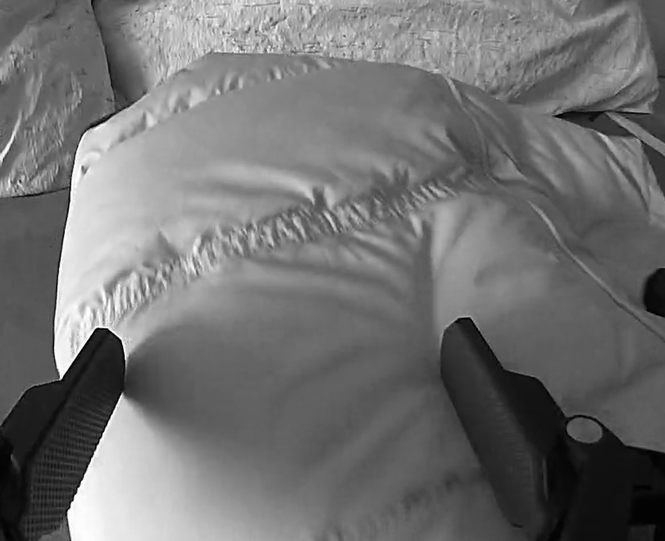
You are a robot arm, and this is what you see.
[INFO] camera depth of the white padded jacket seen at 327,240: 14.5 cm
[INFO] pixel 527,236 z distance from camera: 15.2 cm
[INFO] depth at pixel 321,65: 18.7 cm
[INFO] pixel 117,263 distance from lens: 14.2 cm
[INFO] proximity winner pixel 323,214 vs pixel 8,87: pixel 323,214
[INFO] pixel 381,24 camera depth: 34.3 cm
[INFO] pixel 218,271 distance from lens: 13.6 cm
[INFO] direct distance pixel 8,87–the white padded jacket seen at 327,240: 27.4 cm
